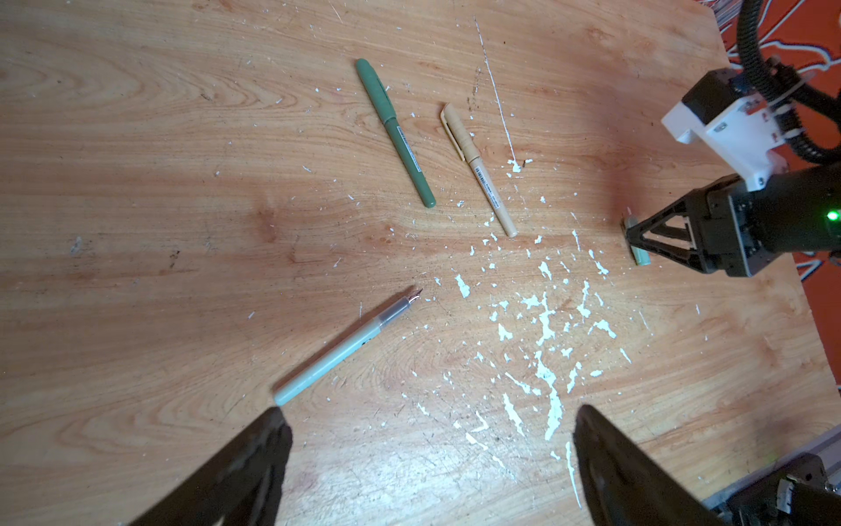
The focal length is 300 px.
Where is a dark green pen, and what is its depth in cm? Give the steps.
Position in the image: (366, 72)
Edge pixels: (360, 59), (433, 207)
Apparent size = √((433 - 360)² + (207 - 59)²) = 165 px
Real size ≈ 14.2 cm
Depth = focal length · real size / apparent size = 300 · 14.2 / 165 = 25.8 cm
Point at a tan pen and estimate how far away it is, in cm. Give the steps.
Position in the image: (468, 152)
Edge pixels: (443, 108), (516, 234)
Apparent size = √((516 - 443)² + (234 - 108)²) = 146 px
Real size ≈ 13.7 cm
Depth = focal length · real size / apparent size = 300 · 13.7 / 146 = 28.2 cm
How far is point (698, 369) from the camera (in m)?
0.353
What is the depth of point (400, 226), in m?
0.258
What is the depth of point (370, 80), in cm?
26.5
